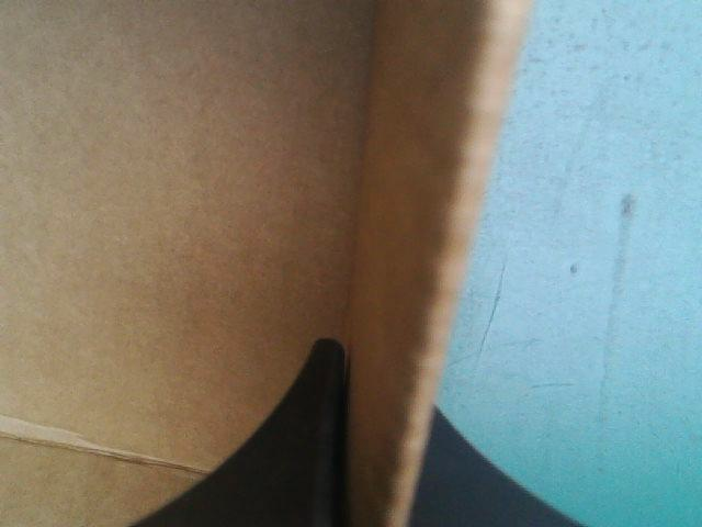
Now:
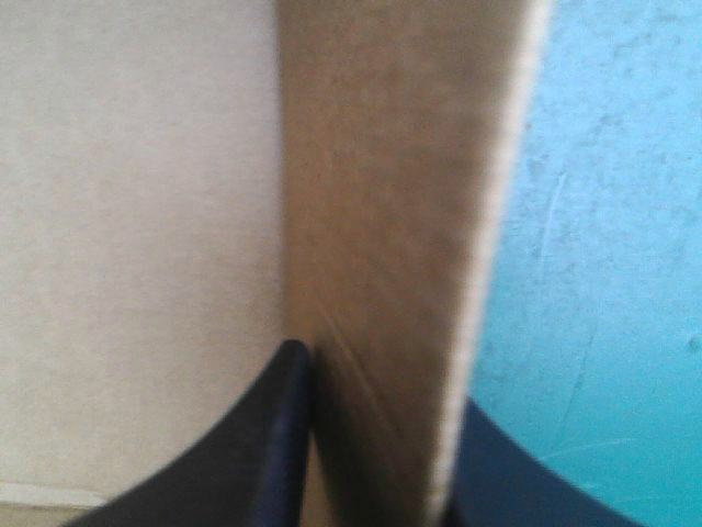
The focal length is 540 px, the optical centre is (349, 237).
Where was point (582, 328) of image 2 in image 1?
[495, 256]
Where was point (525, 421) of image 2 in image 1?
[459, 322]
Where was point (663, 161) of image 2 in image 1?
[541, 146]
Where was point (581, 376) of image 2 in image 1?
[496, 290]
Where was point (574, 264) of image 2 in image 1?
[488, 212]
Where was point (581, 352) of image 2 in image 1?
[495, 273]
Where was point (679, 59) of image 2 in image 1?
[547, 83]
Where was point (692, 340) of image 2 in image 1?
[569, 266]
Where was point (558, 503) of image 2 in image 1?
on the gripper
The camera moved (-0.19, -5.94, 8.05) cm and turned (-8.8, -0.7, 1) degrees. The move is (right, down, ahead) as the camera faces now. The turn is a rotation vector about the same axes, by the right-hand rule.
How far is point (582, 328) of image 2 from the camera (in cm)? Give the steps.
Match in image 1: (495, 256)
Lens distortion: small
Without the rotation = (495, 256) rotated by (8.8, 0.7, -1) degrees = (503, 170)
Parallax in y = 170 - 328 = -158 px
Pixels from centre = 170 - 237 = -67 px
Depth = (focal length × move down - pixels from centre × move ahead) / parallax = (540 × (-5.94) - (-67) × 8.05) / (-158) = (-3207.6 - (-539.35)) / (-158) = -2668.25 / (-158) = 16.9 cm
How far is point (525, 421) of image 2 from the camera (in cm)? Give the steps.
Match in image 1: (459, 322)
Lens distortion: small
Without the rotation = (459, 322) rotated by (8.8, 0.7, -1) degrees = (465, 237)
Parallax in y = 237 - 421 = -184 px
Pixels from centre = 237 - 237 = 0 px
Depth = (focal length × move down - pixels from centre × move ahead) / parallax = (540 × (-5.94) - 0 × 8.05) / (-184) = (-3207.6 - 0) / (-184) = -3207.6 / (-184) = 17.4 cm
